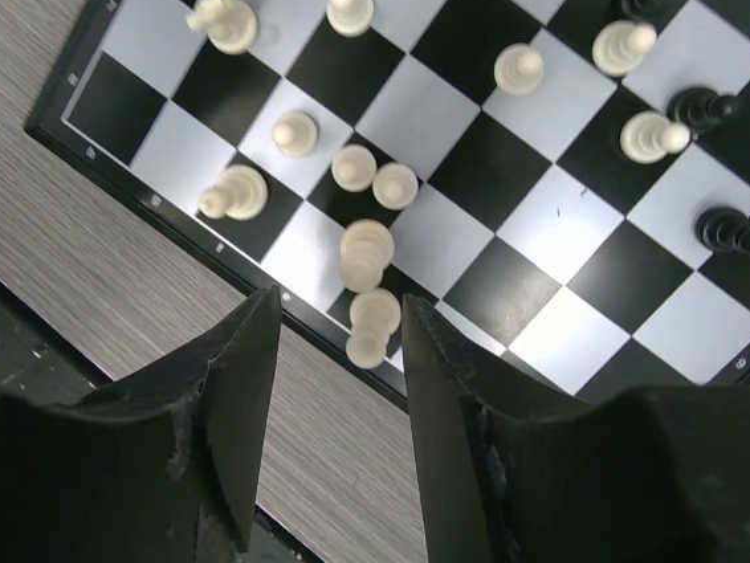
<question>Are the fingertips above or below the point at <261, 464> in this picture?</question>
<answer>above</answer>
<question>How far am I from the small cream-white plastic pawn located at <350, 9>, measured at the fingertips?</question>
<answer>93 mm</answer>
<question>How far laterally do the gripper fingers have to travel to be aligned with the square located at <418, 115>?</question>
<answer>right: 27 mm</answer>
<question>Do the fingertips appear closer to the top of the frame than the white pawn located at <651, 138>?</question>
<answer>no</answer>
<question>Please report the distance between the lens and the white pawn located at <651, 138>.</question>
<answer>163 mm</answer>
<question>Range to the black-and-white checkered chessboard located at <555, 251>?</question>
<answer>184 mm</answer>
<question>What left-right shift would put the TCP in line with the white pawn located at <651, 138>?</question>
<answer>right: 99 mm</answer>
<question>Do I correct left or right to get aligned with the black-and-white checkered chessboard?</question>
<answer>right</answer>
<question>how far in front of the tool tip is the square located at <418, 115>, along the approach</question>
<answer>68 mm</answer>
